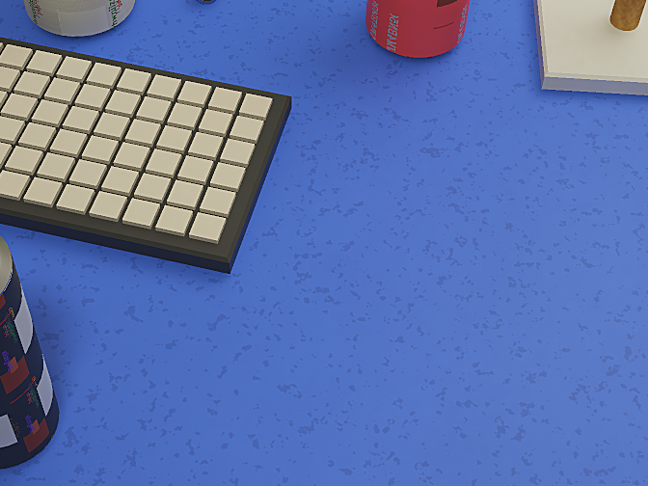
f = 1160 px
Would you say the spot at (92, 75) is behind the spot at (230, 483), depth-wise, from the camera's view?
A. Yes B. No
A.
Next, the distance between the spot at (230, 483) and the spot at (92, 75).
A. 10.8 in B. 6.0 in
A.
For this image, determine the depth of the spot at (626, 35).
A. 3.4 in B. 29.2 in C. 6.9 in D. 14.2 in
B.
